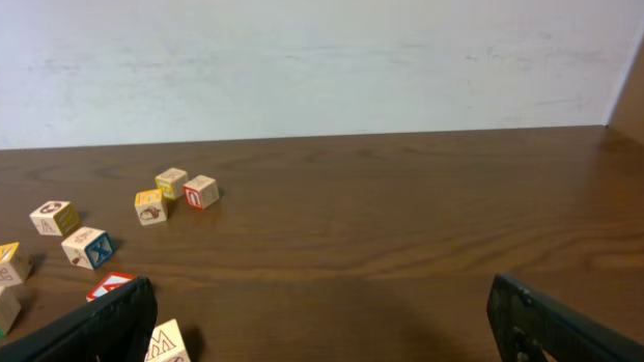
Give me the direct distance from the point at (229, 278) to the lettered block at (169, 347). Reply in plain English.
The direct distance between the point at (229, 278) and the lettered block at (169, 347) works out to 0.10 m.

how far between the point at (371, 239) and the point at (31, 82)
Reply in plain English.
Going straight from the point at (371, 239) to the point at (31, 82) covers 0.60 m.

Please report the distance between the lens and the lettered block at (169, 347). Reply in plain English.
The photo places the lettered block at (169, 347) at a depth of 0.23 m.

Out of the point at (31, 82) and the point at (229, 278), which one is the farther away? Reply in plain English.
Checking the point at (31, 82) against the point at (229, 278), the farther from the camera turns out to be the point at (31, 82).

Find the distance between the point at (19, 248) and the camera. Reply in plain English.
The range from the camera to the point at (19, 248) is 0.32 m.

I want to know how far the point at (19, 248) is from the point at (110, 182). Reply in plain English.
The vector from the point at (19, 248) to the point at (110, 182) has a length of 0.18 m.

